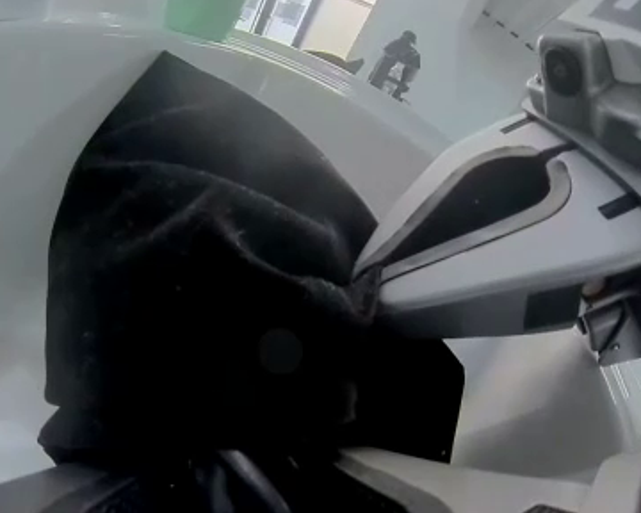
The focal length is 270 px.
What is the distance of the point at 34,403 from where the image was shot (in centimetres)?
6.9

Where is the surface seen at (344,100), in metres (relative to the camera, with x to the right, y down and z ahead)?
(0.024, -0.126, 0.217)

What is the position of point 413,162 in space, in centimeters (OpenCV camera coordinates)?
(7.5, -7.3, 21.9)

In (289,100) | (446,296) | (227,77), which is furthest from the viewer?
(289,100)

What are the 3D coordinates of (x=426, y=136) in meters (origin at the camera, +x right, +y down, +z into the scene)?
(0.095, -0.105, 0.241)

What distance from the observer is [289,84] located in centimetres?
21.7

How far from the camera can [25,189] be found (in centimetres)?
7.7

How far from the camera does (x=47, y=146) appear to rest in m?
0.081

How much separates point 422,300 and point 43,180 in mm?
167

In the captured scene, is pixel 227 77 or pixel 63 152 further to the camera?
pixel 227 77

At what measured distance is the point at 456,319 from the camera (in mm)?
84

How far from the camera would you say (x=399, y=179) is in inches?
8.82

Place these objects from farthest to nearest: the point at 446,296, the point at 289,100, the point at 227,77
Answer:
the point at 289,100, the point at 227,77, the point at 446,296

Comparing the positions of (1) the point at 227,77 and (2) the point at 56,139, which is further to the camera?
(1) the point at 227,77

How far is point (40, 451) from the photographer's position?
5.7cm

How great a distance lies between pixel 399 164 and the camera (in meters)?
0.222

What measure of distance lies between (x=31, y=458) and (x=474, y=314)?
0.621ft

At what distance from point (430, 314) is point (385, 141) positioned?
17.3 cm

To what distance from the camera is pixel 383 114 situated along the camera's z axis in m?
0.226

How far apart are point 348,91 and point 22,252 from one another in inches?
10.25

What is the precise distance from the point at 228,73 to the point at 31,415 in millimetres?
259

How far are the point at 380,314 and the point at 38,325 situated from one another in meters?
0.175
